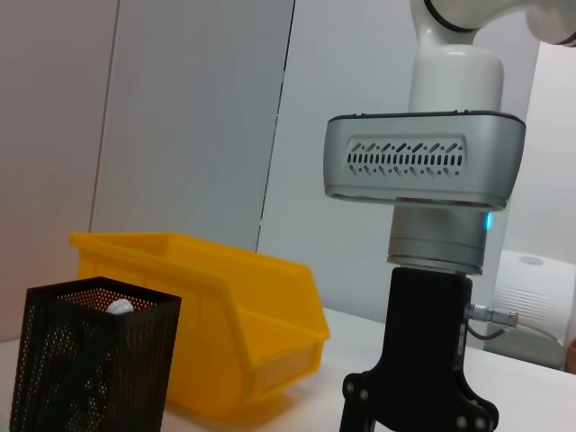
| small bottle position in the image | no small bottle visible |
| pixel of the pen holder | [90, 360] |
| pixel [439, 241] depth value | 290 mm |
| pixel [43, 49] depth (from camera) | 537 mm |
